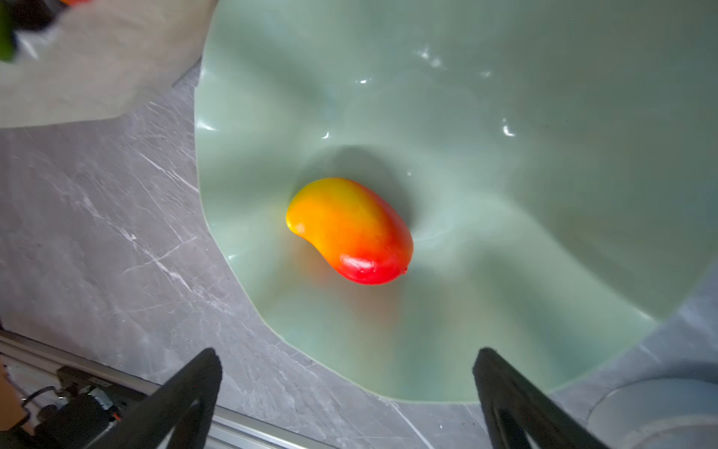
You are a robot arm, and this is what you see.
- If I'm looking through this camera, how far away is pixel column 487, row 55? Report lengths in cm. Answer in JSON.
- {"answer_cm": 13.1}
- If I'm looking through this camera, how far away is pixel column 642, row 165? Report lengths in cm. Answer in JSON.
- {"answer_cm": 9.9}
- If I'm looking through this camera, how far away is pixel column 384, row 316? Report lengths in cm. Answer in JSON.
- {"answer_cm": 16.4}
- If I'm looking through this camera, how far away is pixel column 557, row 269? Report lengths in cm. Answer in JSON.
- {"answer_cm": 12.6}
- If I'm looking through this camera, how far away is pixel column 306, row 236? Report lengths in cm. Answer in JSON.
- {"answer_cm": 15.7}
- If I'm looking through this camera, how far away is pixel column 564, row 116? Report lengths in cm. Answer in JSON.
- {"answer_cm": 12.0}
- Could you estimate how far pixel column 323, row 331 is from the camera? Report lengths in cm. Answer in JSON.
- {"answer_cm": 15.8}
